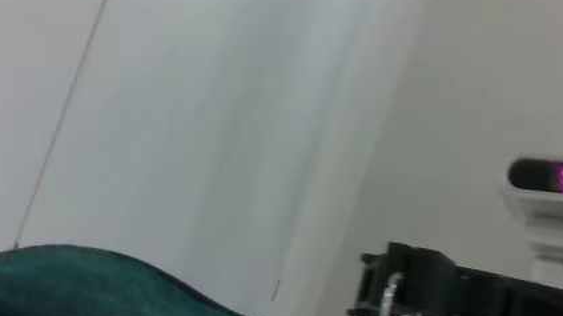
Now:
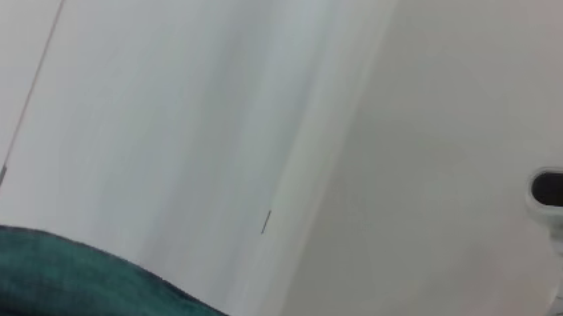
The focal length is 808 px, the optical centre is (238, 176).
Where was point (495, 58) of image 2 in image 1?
[501, 119]
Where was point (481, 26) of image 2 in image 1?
[485, 88]
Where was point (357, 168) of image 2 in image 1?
[367, 231]
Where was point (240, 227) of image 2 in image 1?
[251, 293]
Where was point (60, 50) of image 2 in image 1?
[74, 126]
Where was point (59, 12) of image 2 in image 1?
[73, 90]
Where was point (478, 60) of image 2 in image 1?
[484, 122]
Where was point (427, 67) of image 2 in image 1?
[434, 130]
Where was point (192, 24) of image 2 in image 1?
[201, 96]
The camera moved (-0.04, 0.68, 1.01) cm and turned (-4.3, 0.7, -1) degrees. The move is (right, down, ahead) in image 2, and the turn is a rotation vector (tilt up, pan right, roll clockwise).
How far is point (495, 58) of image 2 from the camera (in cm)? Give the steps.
In image 1: (501, 119)
Lens distortion: small
Without the rotation = (501, 119) rotated by (4.3, -0.7, 1) degrees = (494, 63)
Parallax in y = 63 − 58 = 5 px, too small to triangulate
Estimated depth ≈ 139.5 cm
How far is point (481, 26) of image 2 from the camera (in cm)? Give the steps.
In image 1: (485, 88)
Lens distortion: small
Without the rotation = (485, 88) rotated by (4.3, -0.7, 1) degrees = (479, 31)
Parallax in y = 31 − 26 = 5 px, too small to triangulate
Estimated depth ≈ 139.8 cm
